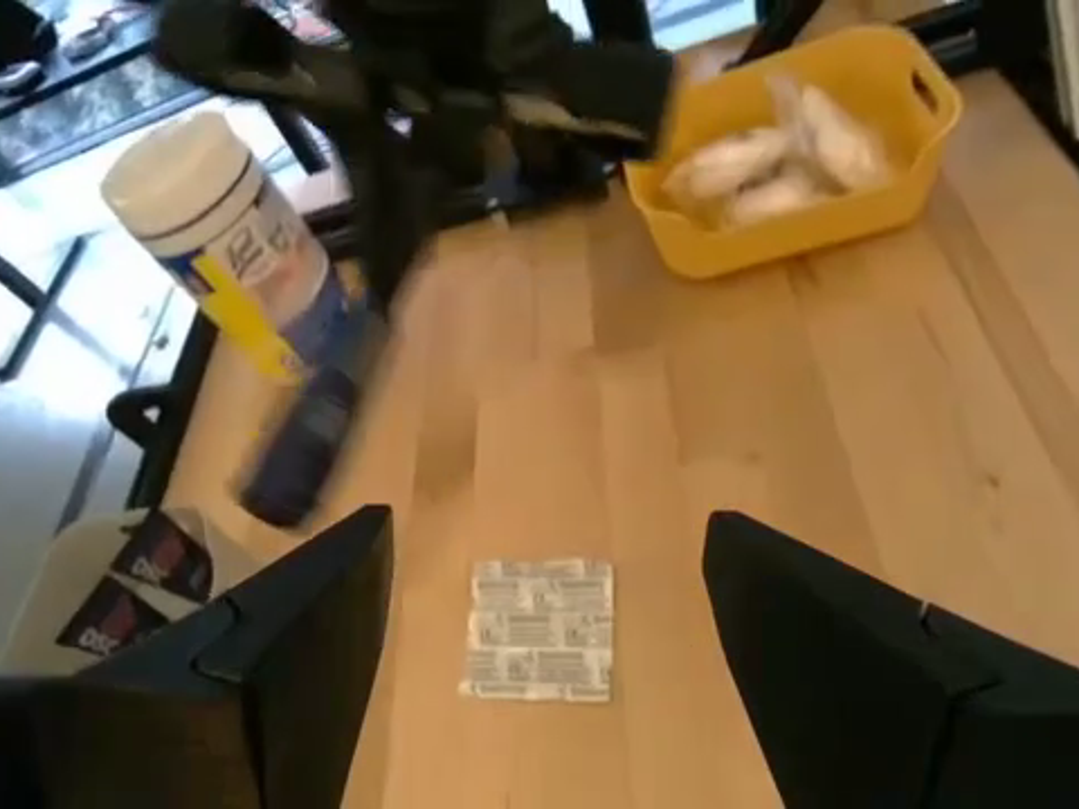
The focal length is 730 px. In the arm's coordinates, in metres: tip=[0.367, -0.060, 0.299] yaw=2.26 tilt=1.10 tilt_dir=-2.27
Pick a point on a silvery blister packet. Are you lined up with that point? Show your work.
Silvery blister packet: at (540, 634)
Where the gripper would land if lowered straight down: below the picture
Gap right in the picture ≈ -0.083 m
Gap up in the picture ≈ 0.126 m
Picture right, in the arm's axes = (cos(yaw), sin(yaw)) = (cos(2.26), sin(2.26)) = (-0.636, 0.772)
Picture up, in the arm's axes = (-sin(yaw), cos(yaw)) = (-0.772, -0.636)
Move = gap right · picture right + gap up · picture up = -0.083 · (-0.636, 0.772) + 0.126 · (-0.772, -0.636) = (-0.044, -0.144) m
Target = tip + move = (0.367, -0.060) + (-0.044, -0.144) = (0.323, -0.204) m
Length of the move = √((-0.044)² + (-0.144)²) = 0.151 m
Lined up (within 0.02 m)? 0.151 ≥ 0.02, so no
